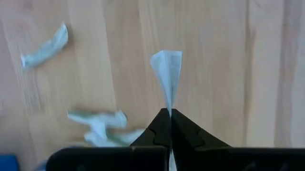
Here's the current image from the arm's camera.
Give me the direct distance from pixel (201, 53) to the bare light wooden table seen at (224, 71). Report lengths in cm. Approximately 3.9 cm.
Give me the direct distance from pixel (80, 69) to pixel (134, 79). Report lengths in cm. Approximately 7.5 cm.
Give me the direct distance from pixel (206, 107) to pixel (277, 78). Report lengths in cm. Approximately 10.1 cm.
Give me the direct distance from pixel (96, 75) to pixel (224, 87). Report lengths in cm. Approximately 17.6 cm.
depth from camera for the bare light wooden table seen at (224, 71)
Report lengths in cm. Depth: 20.5 cm.
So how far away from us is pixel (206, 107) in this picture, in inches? About 8.5 in from the camera.
